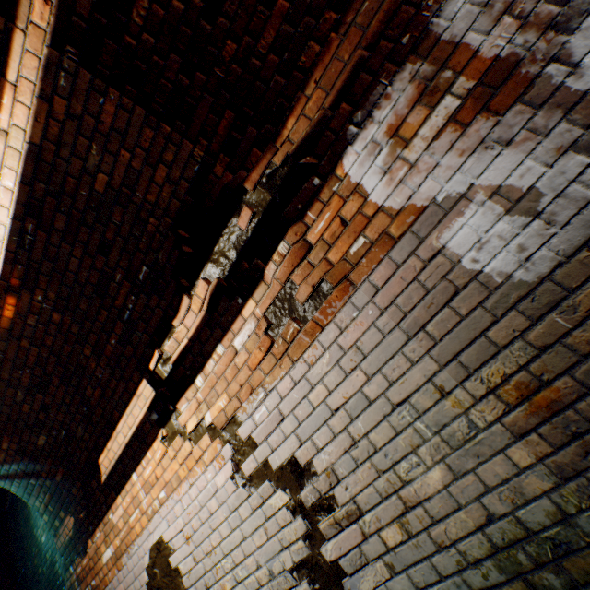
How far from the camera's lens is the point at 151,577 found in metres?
2.71

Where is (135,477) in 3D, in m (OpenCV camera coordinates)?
(-1.58, 1.80, 2.92)

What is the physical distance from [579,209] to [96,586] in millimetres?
5612

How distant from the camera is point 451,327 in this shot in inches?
52.6

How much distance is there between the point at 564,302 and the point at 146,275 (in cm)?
259

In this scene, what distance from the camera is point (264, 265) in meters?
1.92

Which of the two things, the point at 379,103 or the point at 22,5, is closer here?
the point at 379,103

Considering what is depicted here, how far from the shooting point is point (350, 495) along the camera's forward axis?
159 centimetres

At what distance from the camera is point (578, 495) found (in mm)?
1087

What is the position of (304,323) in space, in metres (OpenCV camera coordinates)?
(0.06, 0.17, 1.78)

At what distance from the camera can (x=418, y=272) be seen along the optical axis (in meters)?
1.42

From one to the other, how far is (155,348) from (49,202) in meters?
1.38

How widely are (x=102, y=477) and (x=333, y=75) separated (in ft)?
14.1

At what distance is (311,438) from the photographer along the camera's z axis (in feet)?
5.80

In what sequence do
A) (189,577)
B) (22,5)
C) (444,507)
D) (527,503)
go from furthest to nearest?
(189,577), (22,5), (444,507), (527,503)

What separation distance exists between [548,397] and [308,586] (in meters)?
1.71

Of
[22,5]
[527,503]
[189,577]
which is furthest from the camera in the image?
[189,577]

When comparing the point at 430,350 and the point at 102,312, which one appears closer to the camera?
the point at 430,350

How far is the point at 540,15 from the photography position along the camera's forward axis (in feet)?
3.78

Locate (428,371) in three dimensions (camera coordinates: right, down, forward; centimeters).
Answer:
(63, 36, 139)

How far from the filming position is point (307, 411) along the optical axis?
178 cm

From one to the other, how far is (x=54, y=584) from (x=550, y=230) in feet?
23.8

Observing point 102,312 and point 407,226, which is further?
point 102,312
